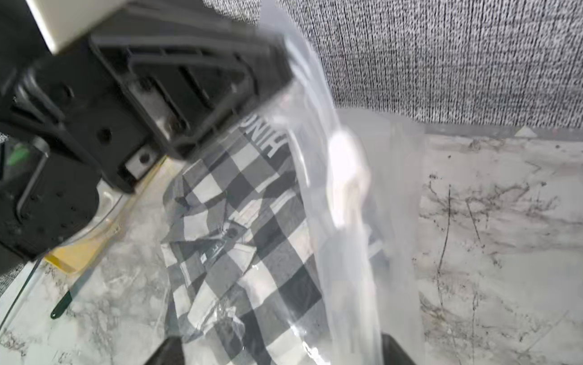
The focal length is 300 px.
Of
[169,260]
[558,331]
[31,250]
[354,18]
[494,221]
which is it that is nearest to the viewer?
[31,250]

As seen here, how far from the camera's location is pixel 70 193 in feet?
0.62

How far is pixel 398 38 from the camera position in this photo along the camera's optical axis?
0.41m

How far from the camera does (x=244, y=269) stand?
375 millimetres

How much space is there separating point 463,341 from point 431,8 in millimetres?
337

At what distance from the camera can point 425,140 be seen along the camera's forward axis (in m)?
0.43

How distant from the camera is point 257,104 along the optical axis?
0.11 m

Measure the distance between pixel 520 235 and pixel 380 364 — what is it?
313 millimetres

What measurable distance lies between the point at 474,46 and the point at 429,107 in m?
0.10

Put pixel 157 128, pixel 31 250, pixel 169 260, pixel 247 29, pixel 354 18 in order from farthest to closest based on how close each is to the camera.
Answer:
1. pixel 169 260
2. pixel 354 18
3. pixel 31 250
4. pixel 157 128
5. pixel 247 29

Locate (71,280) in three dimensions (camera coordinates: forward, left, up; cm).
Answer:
(52.7, 40.0, -16.5)

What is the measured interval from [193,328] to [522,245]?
38.9cm

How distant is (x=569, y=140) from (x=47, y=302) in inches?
31.83

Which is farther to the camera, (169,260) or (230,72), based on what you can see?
(169,260)

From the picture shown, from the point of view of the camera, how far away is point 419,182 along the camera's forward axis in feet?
1.31

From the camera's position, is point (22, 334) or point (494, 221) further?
point (22, 334)

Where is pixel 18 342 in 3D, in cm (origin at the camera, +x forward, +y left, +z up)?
(48.9, 46.4, -25.4)

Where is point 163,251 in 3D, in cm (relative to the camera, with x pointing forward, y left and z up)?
(48.6, 21.1, -10.5)

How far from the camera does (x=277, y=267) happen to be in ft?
1.17

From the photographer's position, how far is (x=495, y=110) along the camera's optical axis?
1.360ft

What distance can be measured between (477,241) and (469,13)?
9.32 inches

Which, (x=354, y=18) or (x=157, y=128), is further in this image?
(x=354, y=18)

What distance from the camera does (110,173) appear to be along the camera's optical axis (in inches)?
5.18
